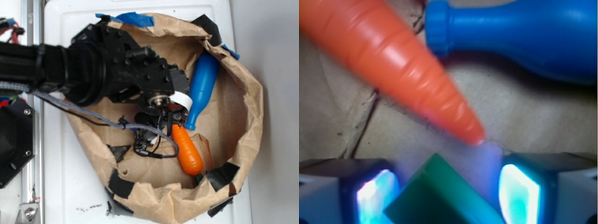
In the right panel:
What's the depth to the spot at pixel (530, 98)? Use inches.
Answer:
Its depth is about 2.9 inches.
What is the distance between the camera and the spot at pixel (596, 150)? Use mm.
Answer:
I'd say 72 millimeters.
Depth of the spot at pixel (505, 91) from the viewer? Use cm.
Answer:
I'd estimate 7.4 centimeters.
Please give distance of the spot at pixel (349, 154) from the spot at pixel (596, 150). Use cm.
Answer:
It comes to 12.9 centimeters.
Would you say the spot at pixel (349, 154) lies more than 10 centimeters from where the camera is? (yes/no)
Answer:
No
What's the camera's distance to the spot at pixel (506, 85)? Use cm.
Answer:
7.4 centimeters, roughly.
